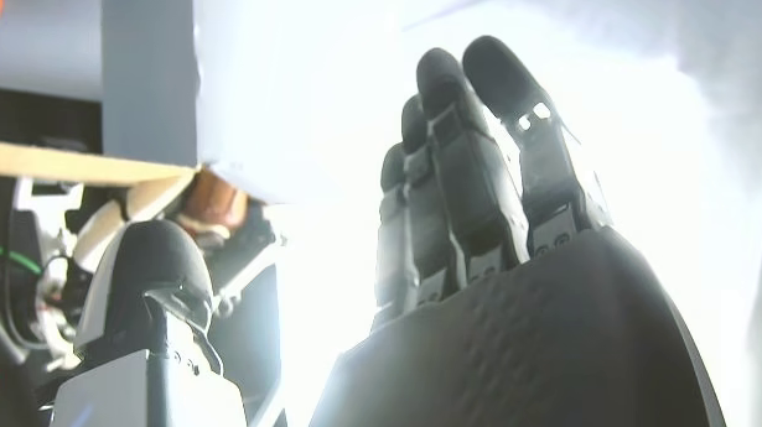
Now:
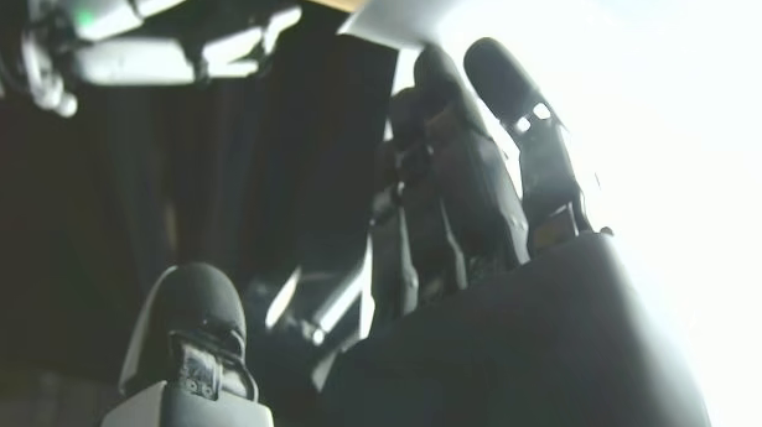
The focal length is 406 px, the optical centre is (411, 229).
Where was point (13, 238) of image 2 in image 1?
out of view
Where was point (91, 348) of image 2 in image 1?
out of view
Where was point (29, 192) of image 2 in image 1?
out of view
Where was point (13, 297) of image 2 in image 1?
out of view
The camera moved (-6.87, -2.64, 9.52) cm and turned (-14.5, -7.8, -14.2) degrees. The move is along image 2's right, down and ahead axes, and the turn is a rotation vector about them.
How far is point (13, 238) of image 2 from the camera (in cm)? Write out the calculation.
Match in image 1: out of view, so can't triangulate
Depth ~ 71.5 cm
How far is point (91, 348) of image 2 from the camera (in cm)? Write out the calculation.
Match in image 1: out of view, so can't triangulate
Depth ~ 79.3 cm
